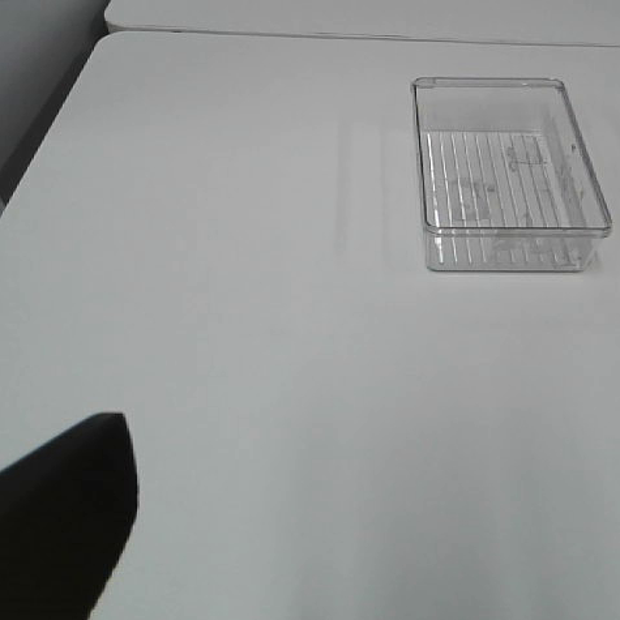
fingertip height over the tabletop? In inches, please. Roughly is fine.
about 10 in
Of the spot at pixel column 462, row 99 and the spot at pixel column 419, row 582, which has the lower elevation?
the spot at pixel column 419, row 582
